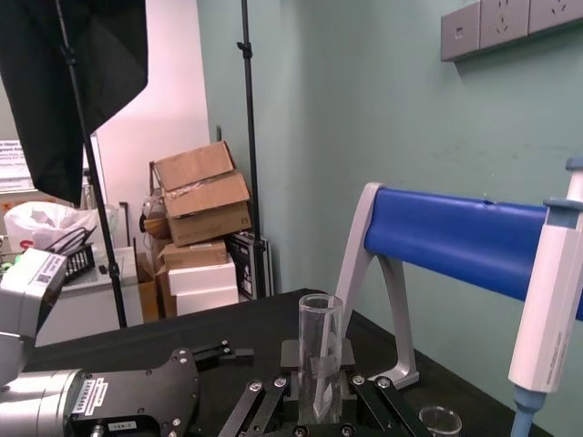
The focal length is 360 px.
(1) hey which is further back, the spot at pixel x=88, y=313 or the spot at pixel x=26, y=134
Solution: spot at pixel x=88, y=313
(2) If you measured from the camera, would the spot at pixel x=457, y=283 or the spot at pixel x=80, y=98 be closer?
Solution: spot at pixel x=457, y=283
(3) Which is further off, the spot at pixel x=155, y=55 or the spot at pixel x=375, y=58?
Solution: spot at pixel x=155, y=55
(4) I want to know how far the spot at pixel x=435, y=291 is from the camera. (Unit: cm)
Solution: 86.8
